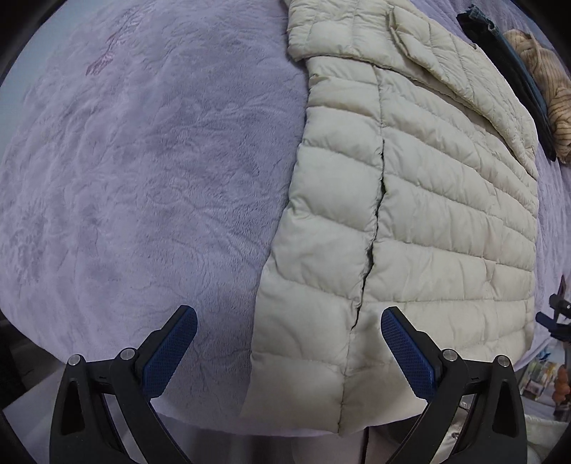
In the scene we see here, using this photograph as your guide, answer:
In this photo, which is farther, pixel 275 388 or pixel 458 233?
pixel 458 233

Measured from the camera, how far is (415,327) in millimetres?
121

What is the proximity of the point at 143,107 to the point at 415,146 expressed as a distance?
0.222 m

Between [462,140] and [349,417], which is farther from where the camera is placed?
[462,140]

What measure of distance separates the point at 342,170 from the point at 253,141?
6.3 cm

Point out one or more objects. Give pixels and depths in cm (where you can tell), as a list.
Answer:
- dark folded garment (517, 82)
- plush lavender blanket (142, 178): 12.8 cm
- cream quilted puffer jacket (410, 214): 13.0 cm

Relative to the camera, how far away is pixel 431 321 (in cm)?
12.4

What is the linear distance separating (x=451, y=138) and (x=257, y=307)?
0.700 feet

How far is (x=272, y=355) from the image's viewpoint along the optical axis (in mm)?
119

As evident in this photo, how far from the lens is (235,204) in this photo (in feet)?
0.446

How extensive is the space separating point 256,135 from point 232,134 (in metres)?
0.017

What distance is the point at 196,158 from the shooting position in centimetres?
13.3

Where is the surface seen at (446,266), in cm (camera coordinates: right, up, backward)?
(12.1, -1.8, -13.5)

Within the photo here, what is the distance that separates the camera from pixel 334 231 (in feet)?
0.410

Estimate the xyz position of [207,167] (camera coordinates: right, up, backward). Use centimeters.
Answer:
(-5.3, 4.9, -13.3)

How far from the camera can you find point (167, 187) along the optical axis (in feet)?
0.426

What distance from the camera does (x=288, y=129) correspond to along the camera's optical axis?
14.2 centimetres

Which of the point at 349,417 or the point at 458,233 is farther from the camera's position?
the point at 458,233
